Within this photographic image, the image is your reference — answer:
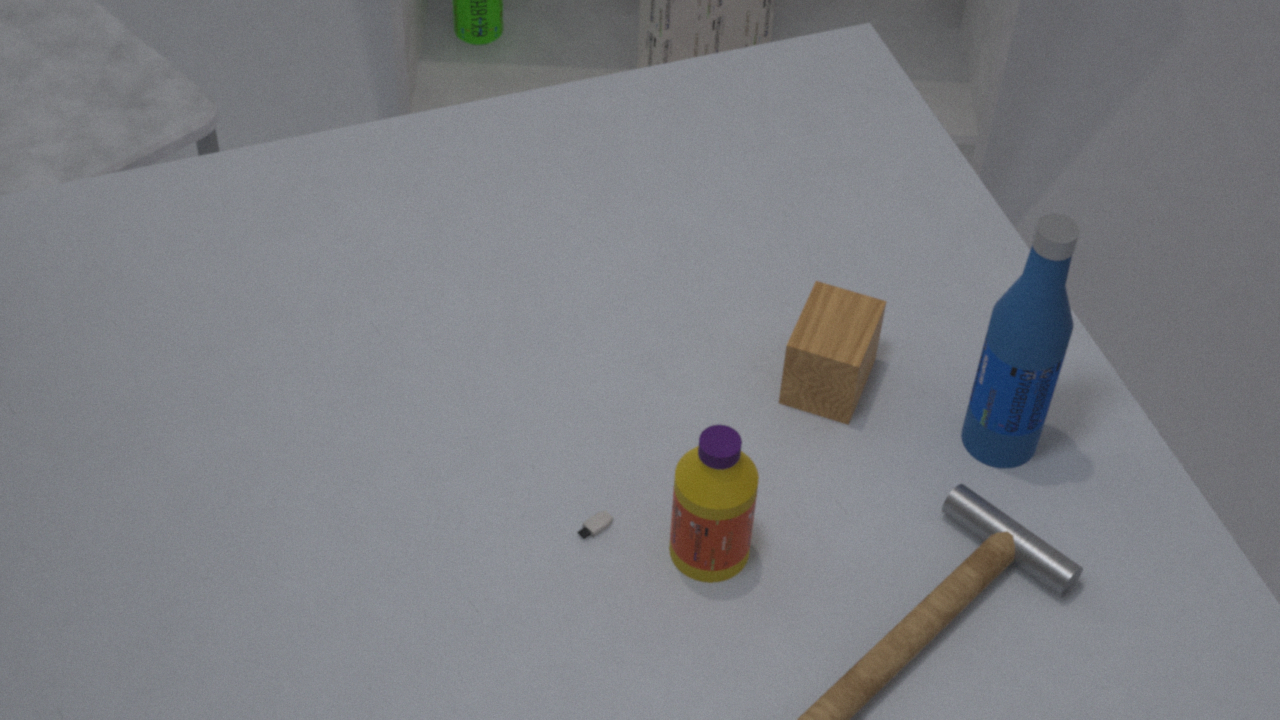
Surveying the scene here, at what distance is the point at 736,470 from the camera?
127.1 cm

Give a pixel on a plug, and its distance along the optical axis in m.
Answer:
(595, 524), 1.361 m

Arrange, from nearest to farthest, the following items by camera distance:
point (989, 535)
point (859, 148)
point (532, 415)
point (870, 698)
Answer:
point (870, 698)
point (989, 535)
point (532, 415)
point (859, 148)

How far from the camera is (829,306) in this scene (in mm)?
1438

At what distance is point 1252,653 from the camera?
1312mm

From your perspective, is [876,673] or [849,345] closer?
[876,673]

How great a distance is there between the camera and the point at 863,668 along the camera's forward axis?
126.3 cm

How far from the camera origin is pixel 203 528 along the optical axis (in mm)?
1356

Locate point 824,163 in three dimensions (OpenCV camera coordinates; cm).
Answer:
(16.8, -17.9, 165.6)

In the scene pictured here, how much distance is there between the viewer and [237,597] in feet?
4.316

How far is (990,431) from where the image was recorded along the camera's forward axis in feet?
4.577

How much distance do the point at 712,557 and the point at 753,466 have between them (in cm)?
7.6

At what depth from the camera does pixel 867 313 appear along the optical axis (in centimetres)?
143.4

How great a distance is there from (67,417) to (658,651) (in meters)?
0.507

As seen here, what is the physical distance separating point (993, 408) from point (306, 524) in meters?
0.526

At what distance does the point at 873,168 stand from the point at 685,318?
0.261 m

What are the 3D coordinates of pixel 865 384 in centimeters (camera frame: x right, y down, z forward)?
(18.3, 2.0, 147.5)
